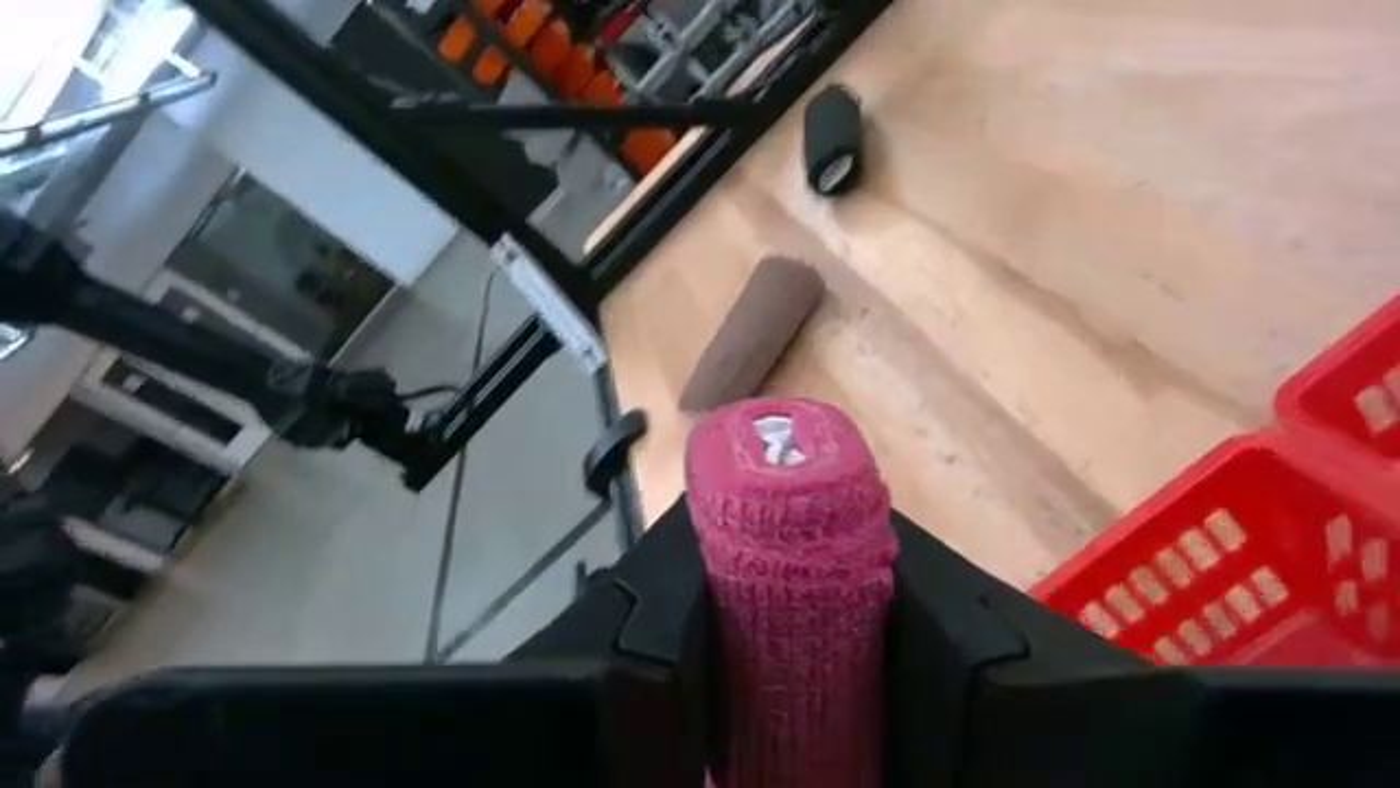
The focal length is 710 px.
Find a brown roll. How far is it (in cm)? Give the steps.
Position in the image: (784, 287)
Endpoints: (704, 410), (802, 263)
Apparent span = √((802 - 704)² + (410 - 263)²) = 177 px
True span ≈ 10.2 cm
Depth = focal length × true span / apparent span = 710 × 10.2 / 177 = 40.9 cm
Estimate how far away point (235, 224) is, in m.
4.496
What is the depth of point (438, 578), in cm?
270.5
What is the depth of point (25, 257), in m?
0.515
